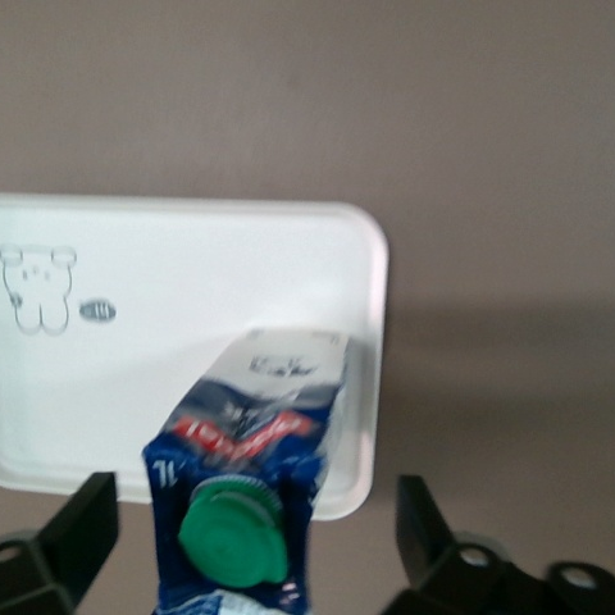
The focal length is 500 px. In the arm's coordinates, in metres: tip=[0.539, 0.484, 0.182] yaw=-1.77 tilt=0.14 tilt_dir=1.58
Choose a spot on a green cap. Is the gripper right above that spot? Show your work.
Green cap: pixel (231, 537)
Going straight down, the gripper lands at: (263, 488)
Gap right in the image: about -0.010 m
Gap up in the image: about -0.013 m
Image right, in the arm's axes = (cos(yaw), sin(yaw)) = (cos(-1.77), sin(-1.77)) = (-0.198, -0.980)
Image up, in the arm's axes = (-sin(yaw), cos(yaw)) = (0.980, -0.198)
Move = gap right * image right + gap up * image up = -0.010 * (-0.198, -0.980) + (-0.013) * (0.980, -0.198) = (-0.011, 0.012) m
New position = tip + move = (0.539, 0.484) + (-0.011, 0.012) = (0.528, 0.496) m
Length of the move = sqrt((-0.011)^2 + 0.012^2) = 0.016 m
Lined up (within 0.02 m)? 0.016 < 0.02, so yes
